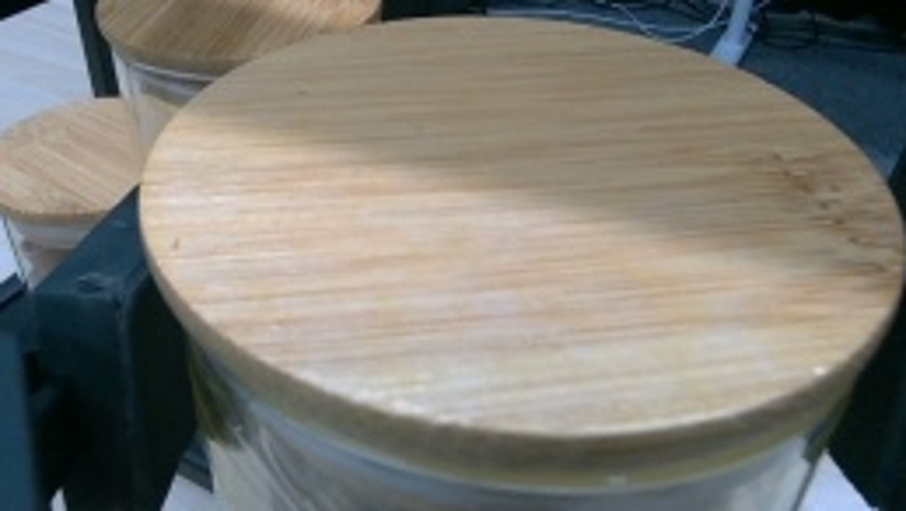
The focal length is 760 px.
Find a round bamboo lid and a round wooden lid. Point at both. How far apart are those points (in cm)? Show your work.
Round bamboo lid: pixel (61, 162), depth ≈ 23.5 cm
Round wooden lid: pixel (526, 246), depth ≈ 6.3 cm
Gap in the image plane ≈ 12.0 cm
Depth gap = 23.5 - 6.3 = 17.2 cm
Distance = √(gap in the image plane² + depth gap²) = √(12.0² + 17.2²) = 21.0 cm
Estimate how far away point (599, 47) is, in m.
0.095
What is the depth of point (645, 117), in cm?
8.1
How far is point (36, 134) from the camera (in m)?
0.247
